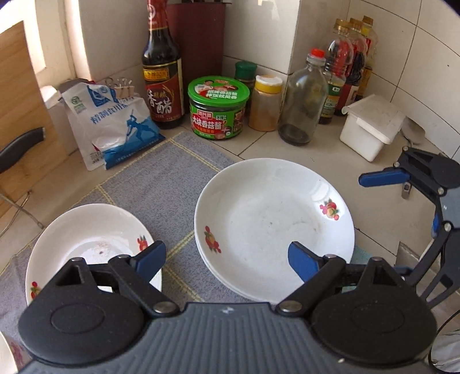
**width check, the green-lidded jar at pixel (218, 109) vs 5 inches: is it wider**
no

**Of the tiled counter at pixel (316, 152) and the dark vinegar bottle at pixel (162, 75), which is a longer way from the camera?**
tiled counter

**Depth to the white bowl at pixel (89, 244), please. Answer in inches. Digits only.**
8.6

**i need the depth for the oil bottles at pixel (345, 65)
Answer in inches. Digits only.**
12.7

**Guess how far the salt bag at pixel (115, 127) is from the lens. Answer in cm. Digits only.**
29.0

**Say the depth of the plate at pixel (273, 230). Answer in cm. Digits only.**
25.0

